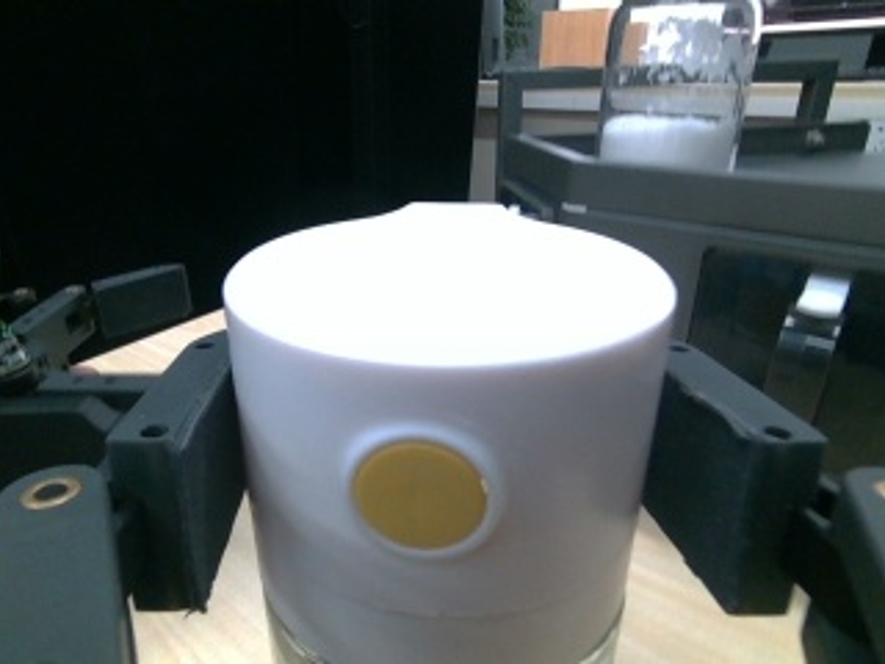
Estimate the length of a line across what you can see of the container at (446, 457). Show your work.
Real span ~ 5.2 cm
Edge pixels: (244, 434), (651, 434)
Span in pixels = 651 - 244 = 407 px
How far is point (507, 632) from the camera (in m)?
0.074
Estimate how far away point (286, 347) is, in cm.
6.7
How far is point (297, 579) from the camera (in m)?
0.080
